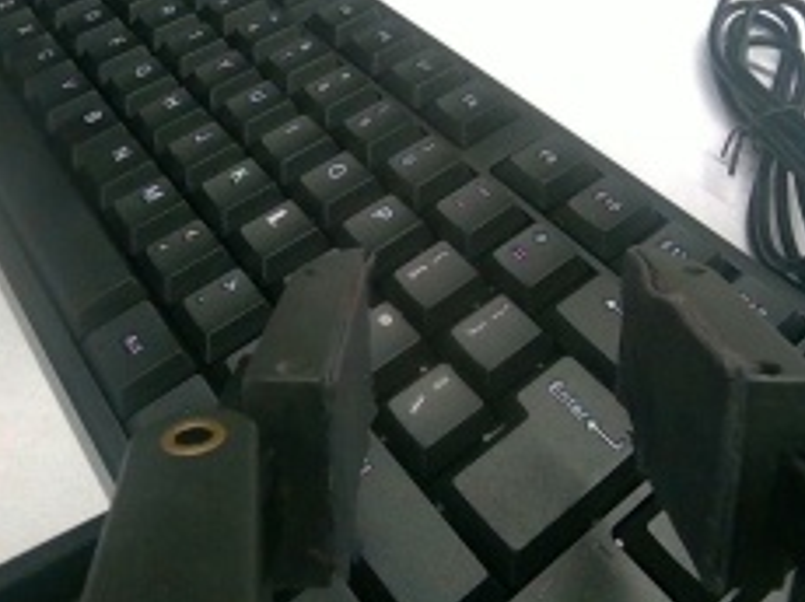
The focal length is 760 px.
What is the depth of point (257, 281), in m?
0.167
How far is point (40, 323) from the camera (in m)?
0.166
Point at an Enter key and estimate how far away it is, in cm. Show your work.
Pixel: (565, 418)
Endpoints: (512, 432), (591, 521)
Size in pixels = sqrt((591 - 512)**2 + (521 - 432)**2) = 119 px
Real size ~ 2.0 cm
Distance = focal length * real size / size in pixels = 760 * 2.0 / 119 = 12.8 cm
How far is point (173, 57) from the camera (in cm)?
21.7
